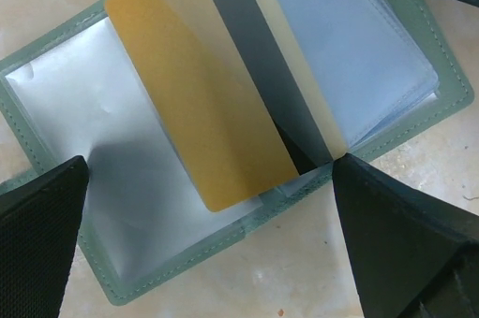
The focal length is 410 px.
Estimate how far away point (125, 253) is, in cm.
15.9
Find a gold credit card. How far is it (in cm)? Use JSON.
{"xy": [199, 21], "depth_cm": 14.0}
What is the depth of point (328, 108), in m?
0.144
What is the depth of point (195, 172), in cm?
14.6
